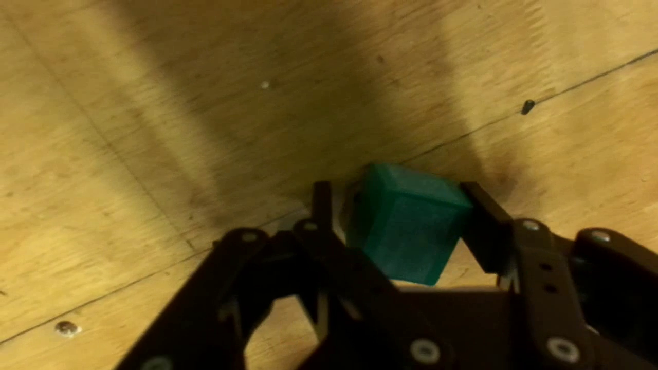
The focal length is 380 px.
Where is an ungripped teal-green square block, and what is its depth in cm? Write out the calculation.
Position in the image: (417, 233)
Edges: (348, 208), (458, 240)
Size in pixels = sqrt((458 - 348)^2 + (240 - 208)^2) = 115 px
True size ≈ 4.6 cm
Depth = focal length * true size / size in pixels = 380 * 4.6 / 115 = 15.2 cm
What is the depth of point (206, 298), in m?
0.09
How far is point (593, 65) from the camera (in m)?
0.15
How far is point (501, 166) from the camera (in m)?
0.16
